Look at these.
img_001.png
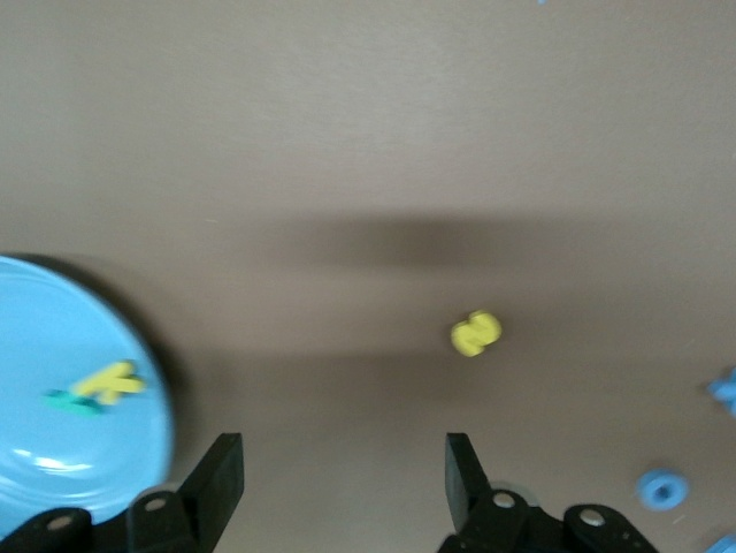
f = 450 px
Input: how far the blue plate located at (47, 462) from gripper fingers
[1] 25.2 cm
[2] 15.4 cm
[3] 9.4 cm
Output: [1]
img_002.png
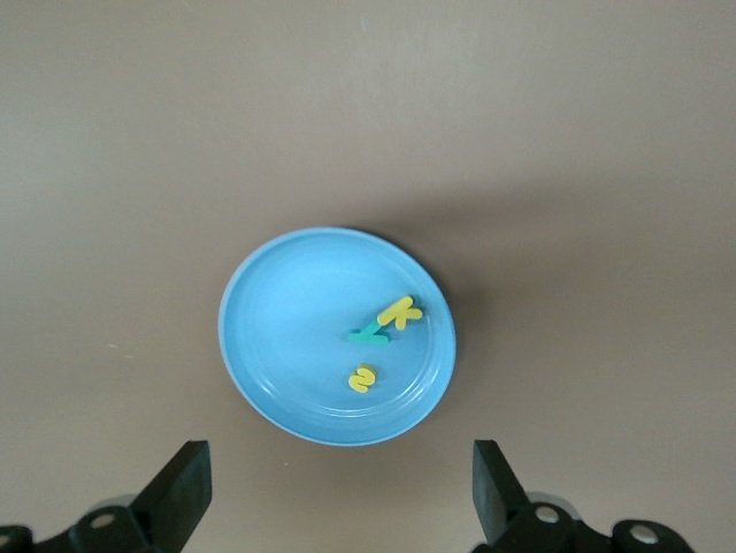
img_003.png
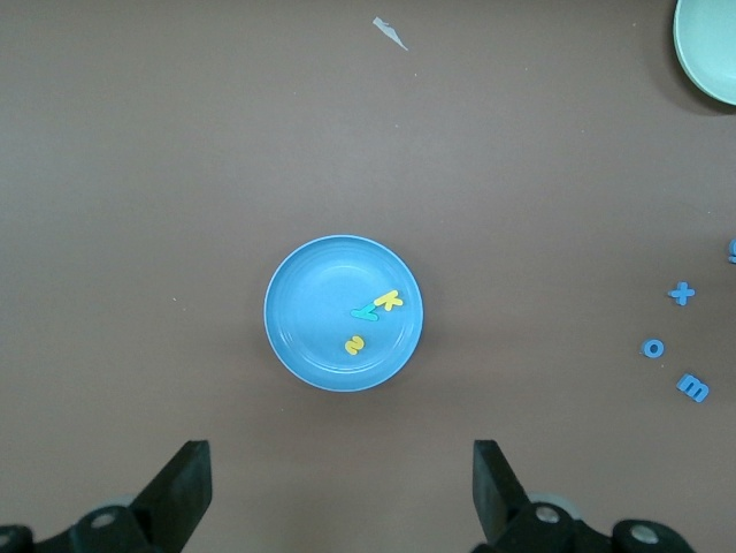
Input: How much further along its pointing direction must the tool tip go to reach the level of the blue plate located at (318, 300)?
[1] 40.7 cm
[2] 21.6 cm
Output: [1]
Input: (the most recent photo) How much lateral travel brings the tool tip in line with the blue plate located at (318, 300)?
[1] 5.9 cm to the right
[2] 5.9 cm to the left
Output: [2]
